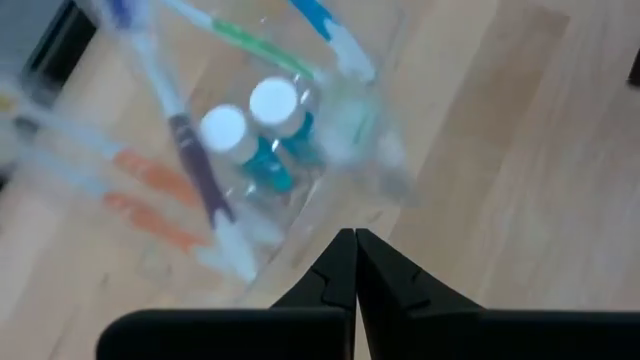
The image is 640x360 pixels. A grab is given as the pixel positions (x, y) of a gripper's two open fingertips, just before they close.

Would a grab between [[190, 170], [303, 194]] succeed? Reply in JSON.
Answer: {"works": false, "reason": "slips"}

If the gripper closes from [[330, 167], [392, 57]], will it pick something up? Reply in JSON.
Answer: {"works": false, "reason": "misses"}

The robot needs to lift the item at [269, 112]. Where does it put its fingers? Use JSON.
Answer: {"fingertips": [[256, 190], [266, 78]]}

